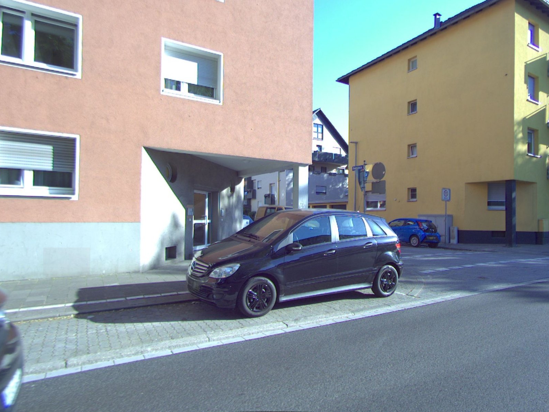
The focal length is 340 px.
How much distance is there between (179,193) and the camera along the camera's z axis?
10.0 meters

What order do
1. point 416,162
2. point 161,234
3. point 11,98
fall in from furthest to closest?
point 416,162
point 161,234
point 11,98

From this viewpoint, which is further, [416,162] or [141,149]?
[416,162]

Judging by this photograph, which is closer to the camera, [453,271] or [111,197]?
[111,197]

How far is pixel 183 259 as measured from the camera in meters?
9.67

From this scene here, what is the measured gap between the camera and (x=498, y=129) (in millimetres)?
17848

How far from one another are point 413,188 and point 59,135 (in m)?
20.4

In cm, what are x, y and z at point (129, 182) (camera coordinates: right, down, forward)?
(-348, -55, 813)

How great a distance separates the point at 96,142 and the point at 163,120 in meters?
1.66

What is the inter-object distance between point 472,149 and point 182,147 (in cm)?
1696

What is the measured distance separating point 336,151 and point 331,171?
2.82 metres

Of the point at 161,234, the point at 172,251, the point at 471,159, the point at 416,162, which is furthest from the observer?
the point at 416,162

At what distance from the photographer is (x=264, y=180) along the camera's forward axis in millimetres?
45852

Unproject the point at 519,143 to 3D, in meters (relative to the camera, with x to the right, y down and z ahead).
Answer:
(12.96, -3.18, 17.89)

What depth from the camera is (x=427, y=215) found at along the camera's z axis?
20.7 metres

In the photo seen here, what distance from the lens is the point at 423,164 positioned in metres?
21.6

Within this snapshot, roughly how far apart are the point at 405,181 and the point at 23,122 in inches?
830

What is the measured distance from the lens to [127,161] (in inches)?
320

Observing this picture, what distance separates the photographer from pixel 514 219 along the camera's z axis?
1881cm

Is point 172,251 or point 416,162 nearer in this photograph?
point 172,251

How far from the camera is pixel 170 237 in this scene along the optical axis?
960 centimetres

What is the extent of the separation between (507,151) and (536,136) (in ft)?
10.3

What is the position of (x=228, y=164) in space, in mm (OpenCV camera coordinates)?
(-1815, -1586, 13339)
